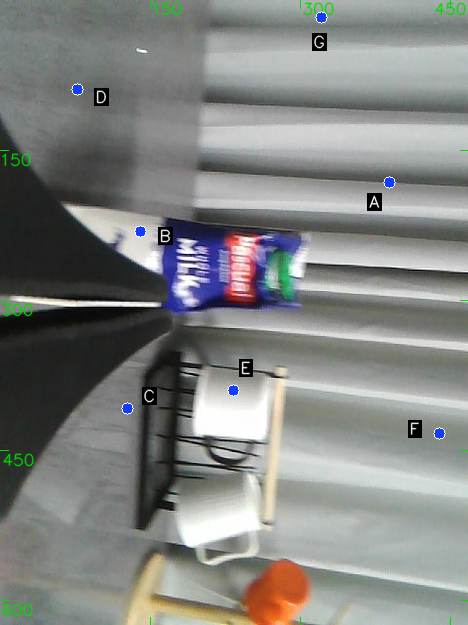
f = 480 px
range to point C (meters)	0.591
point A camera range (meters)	0.748
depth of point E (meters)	0.616
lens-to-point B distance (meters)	0.326
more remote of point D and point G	point G
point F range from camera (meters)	0.780
